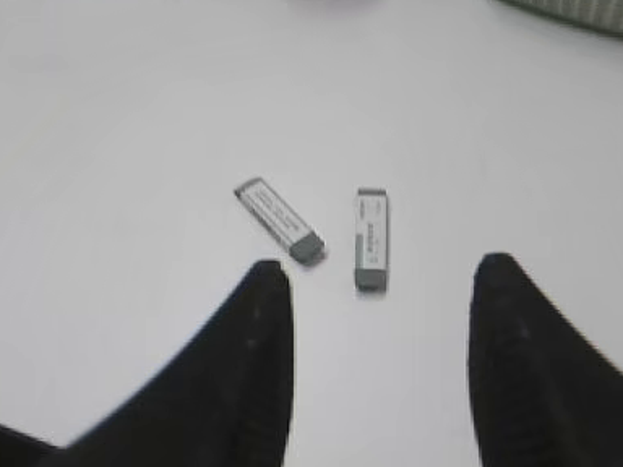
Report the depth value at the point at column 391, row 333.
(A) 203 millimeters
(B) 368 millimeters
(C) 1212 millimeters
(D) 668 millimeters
(B) 368 millimeters
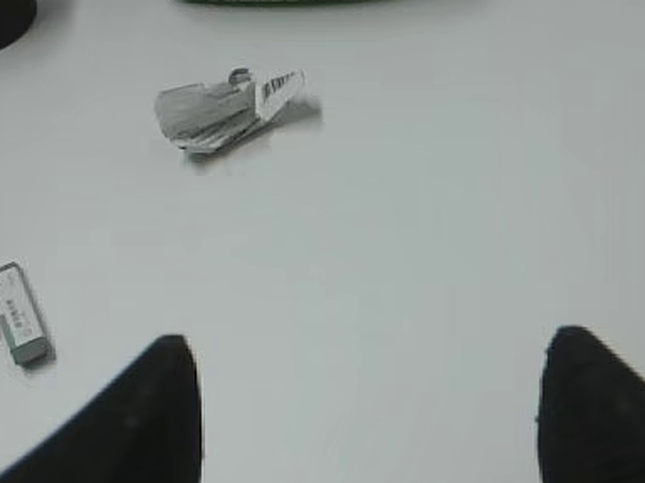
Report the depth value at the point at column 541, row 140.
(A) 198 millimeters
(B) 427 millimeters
(B) 427 millimeters
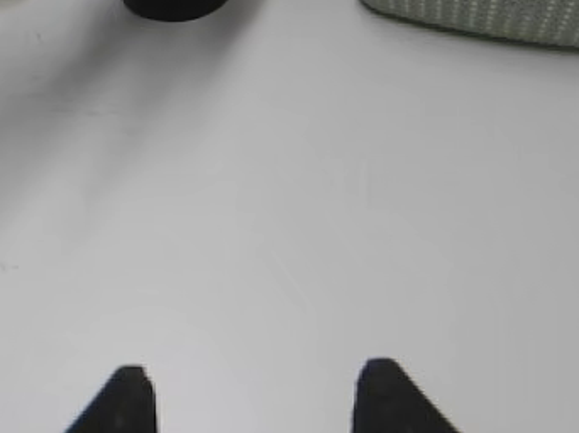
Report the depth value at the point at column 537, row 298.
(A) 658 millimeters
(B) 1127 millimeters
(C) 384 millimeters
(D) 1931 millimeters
(C) 384 millimeters
